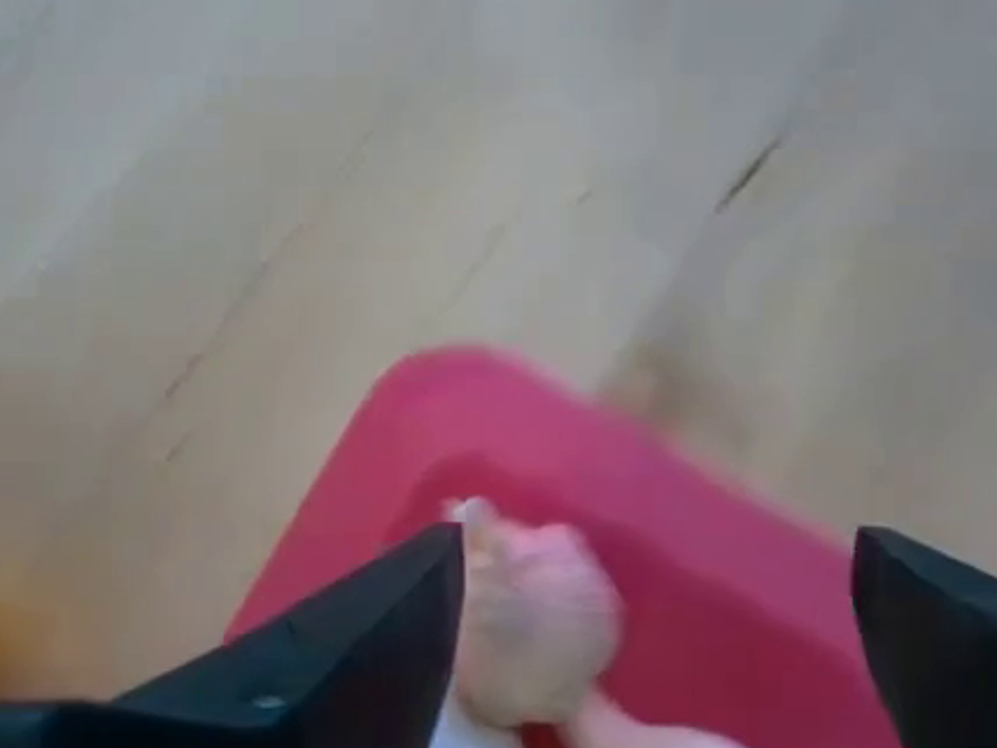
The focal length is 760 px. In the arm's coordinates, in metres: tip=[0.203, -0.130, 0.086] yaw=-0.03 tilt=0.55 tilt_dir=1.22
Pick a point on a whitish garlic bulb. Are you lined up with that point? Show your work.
Whitish garlic bulb: pixel (529, 627)
Spot straight below the gripper: (535, 557)
Offset right in the image ≈ -0.007 m
Offset up in the image ≈ -0.015 m
Image right, in the arm's axes = (cos(yaw), sin(yaw)) = (cos(-0.03), sin(-0.03)) = (1.000, -0.030)
Image up, in the arm's axes = (-sin(yaw), cos(yaw)) = (0.030, 1.000)
Move = offset right * image right + offset up * image up = -0.007 * (1.000, -0.030) + (-0.015) * (0.030, 1.000) = (-0.007, -0.015) m
Goal = tip + move = (0.203, -0.130) + (-0.007, -0.015) = (0.196, -0.145) m
Length of the move = sqrt((-0.007)^2 + (-0.015)^2) = 0.017 m
Lined up (within 0.02 m)? 0.017 < 0.02, so yes
